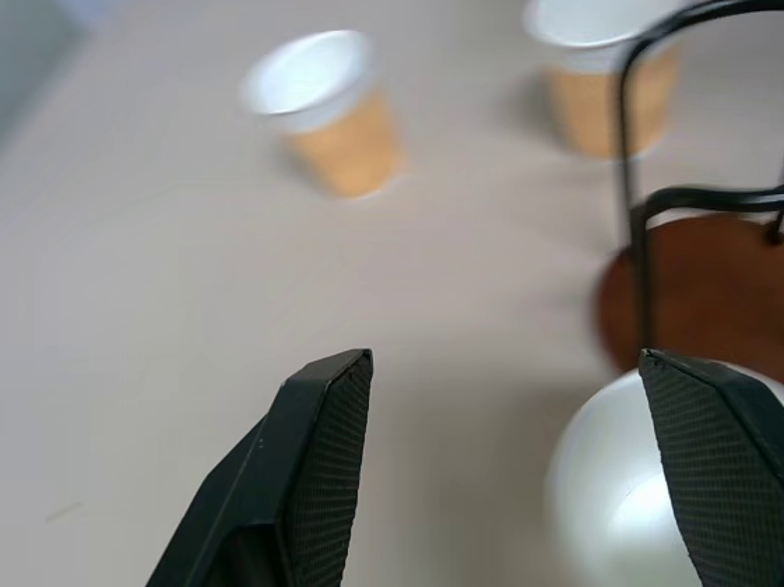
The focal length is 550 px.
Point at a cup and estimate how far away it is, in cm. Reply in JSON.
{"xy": [324, 126], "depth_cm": 31.8}
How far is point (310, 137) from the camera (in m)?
0.323
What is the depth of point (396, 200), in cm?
36.7
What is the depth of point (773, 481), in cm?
6.4
